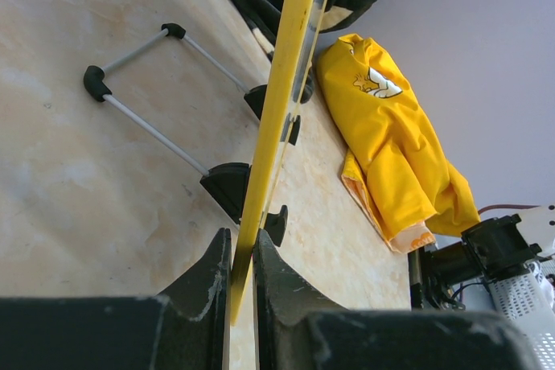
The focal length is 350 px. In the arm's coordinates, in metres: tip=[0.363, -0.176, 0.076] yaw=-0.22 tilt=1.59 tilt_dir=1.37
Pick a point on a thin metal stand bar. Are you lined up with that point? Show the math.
Thin metal stand bar: at (109, 98)
Spot straight below the gripper: (158, 291)
Gap right in the image ≈ -0.063 m
Gap up in the image ≈ 0.108 m
Image right, in the arm's axes = (cos(yaw), sin(yaw)) = (cos(-0.22), sin(-0.22)) = (0.976, -0.218)
Image up, in the arm's axes = (-sin(yaw), cos(yaw)) = (0.218, 0.976)
Move = gap right * image right + gap up * image up = -0.063 * (0.976, -0.218) + 0.108 * (0.218, 0.976) = (-0.038, 0.119) m
Goal = tip + move = (0.363, -0.176) + (-0.038, 0.119) = (0.325, -0.057) m
Length of the move = sqrt((-0.038)^2 + 0.119^2) = 0.125 m
Lined up (within 0.02 m)? 0.125 >= 0.02, so no
